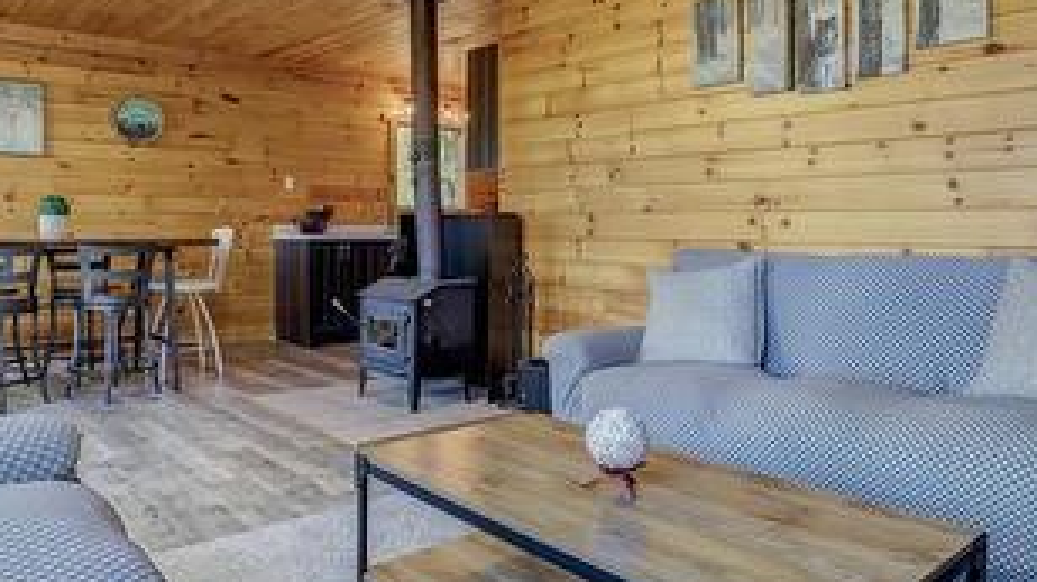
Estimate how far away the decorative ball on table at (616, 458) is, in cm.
169.7
